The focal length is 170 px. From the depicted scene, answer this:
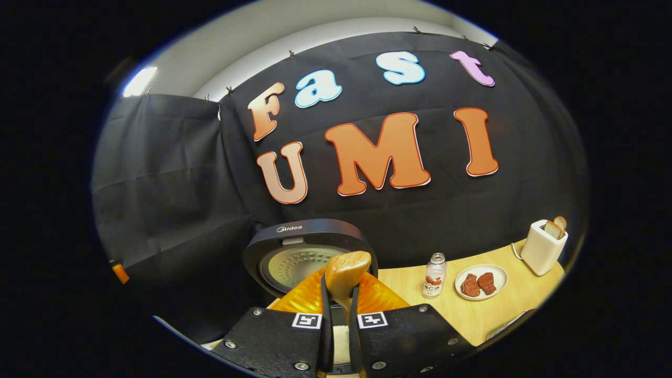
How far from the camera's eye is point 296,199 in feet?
2.618

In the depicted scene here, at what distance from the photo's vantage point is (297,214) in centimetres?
82.9

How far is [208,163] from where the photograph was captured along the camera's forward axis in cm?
76.0

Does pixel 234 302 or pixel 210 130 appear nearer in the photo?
pixel 234 302

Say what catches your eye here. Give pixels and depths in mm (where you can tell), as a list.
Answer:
- plate (481, 282)
- table (494, 310)
- toaster (546, 247)
- spoon (345, 275): 101 mm
- open cooker (310, 257): 254 mm
- small bottle (435, 275): 361 mm

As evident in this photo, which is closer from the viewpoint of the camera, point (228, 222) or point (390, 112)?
point (390, 112)

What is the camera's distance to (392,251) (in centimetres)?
66.8

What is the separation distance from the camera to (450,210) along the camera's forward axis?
55.6 cm

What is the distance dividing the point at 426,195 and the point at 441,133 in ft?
0.909

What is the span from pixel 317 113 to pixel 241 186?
2.183ft

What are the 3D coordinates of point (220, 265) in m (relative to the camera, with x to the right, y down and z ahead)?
(-0.611, 0.435, 0.644)

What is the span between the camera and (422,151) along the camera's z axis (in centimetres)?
55.4

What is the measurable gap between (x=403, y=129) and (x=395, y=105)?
12.2cm

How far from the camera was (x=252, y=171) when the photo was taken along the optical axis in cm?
89.0

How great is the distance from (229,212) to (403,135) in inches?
38.78

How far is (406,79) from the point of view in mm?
501

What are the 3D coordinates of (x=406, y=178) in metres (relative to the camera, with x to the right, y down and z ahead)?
(0.260, -0.061, 0.596)
